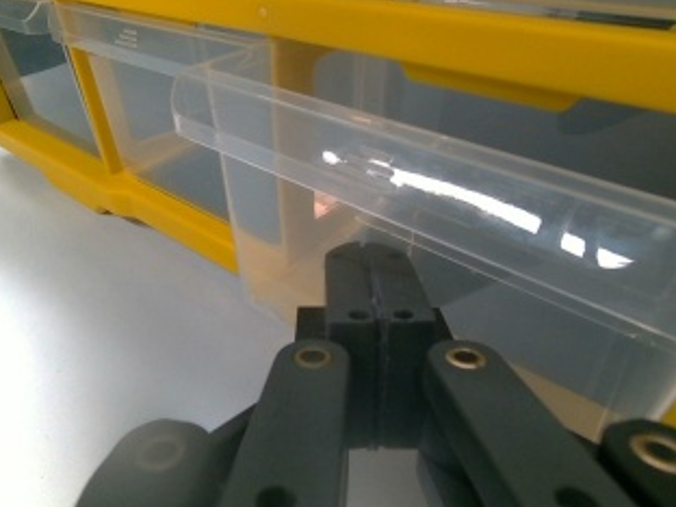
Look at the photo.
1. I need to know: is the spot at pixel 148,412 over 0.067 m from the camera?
yes
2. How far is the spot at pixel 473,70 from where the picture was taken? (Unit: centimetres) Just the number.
9.9
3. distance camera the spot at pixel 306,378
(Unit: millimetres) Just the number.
67
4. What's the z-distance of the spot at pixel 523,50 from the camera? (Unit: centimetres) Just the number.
9.1
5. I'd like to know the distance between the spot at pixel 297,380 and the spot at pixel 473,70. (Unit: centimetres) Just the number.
7.3
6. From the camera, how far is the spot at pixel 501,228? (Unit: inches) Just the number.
2.8
